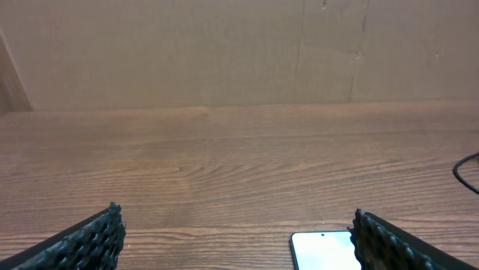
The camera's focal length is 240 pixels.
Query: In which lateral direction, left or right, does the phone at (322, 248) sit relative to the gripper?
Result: right
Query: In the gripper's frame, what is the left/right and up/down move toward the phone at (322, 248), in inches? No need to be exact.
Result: 4 to the right, 6 down
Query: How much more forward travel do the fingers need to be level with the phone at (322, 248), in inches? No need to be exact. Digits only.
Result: 5
